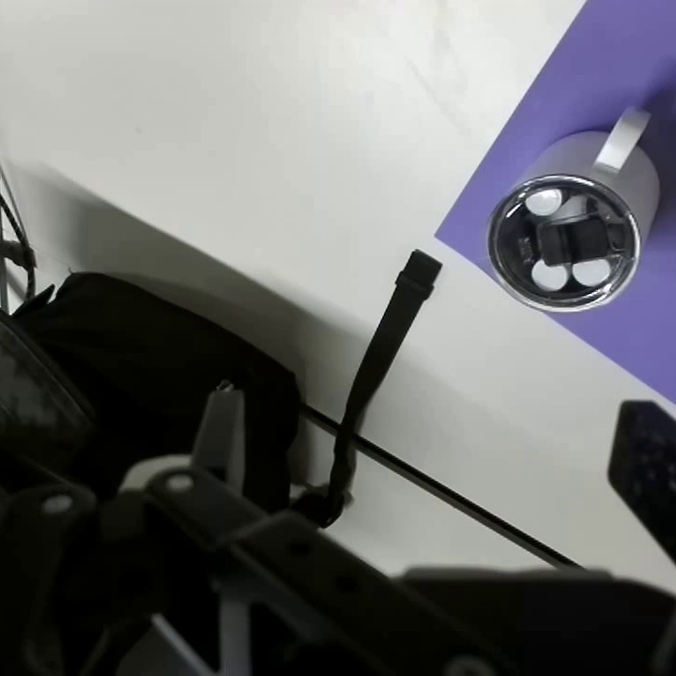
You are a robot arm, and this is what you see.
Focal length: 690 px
At what distance from the camera does the dark slider appear (m)? 0.395 meters
How wide must the gripper open to fit around the cup (m)? 0.076 meters
What's your best estimate of how long the cup is (m)? 0.115 meters
The cup is how far from the camera (m)? 0.377 meters
